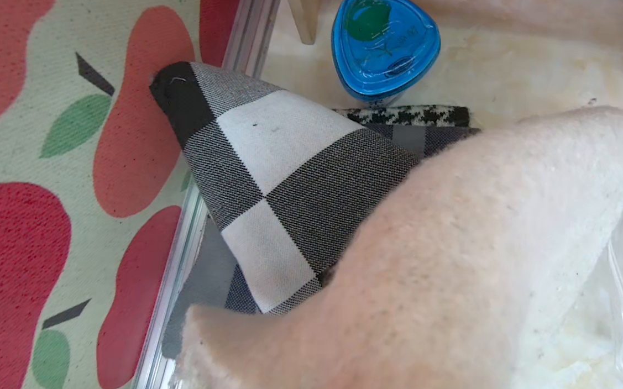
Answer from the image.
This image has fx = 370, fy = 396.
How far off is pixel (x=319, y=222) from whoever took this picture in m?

0.317 metres.

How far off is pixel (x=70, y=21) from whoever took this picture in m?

0.265 metres.

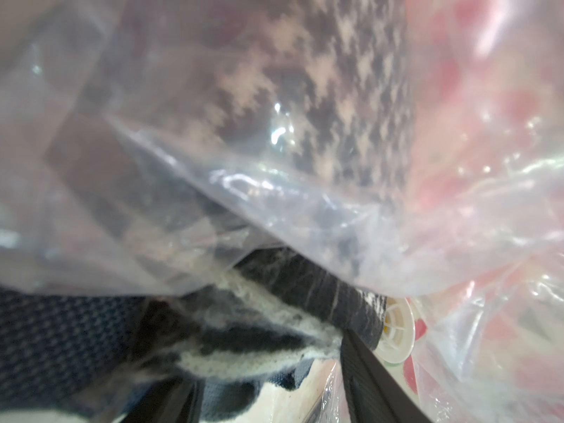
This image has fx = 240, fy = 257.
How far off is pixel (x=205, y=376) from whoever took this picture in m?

0.074 metres.

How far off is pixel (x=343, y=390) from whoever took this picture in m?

0.553 metres.

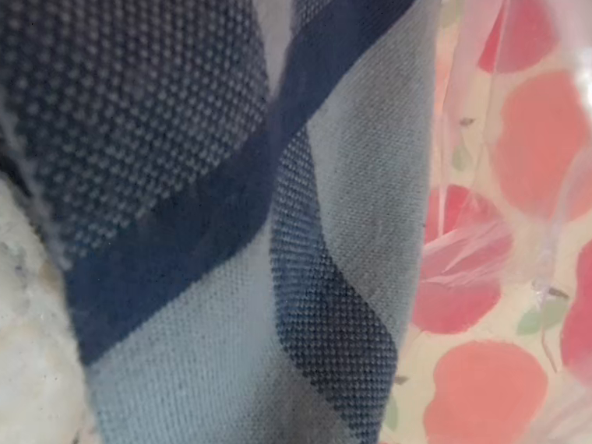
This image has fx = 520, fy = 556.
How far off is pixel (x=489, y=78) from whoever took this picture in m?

0.734 metres.

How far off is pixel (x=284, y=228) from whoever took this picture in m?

0.142 metres.

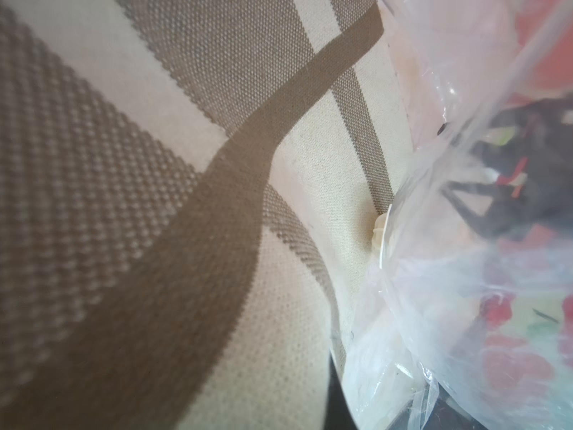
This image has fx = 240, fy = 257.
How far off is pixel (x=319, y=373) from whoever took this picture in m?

0.065 metres.

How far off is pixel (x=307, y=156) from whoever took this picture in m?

0.143 metres.

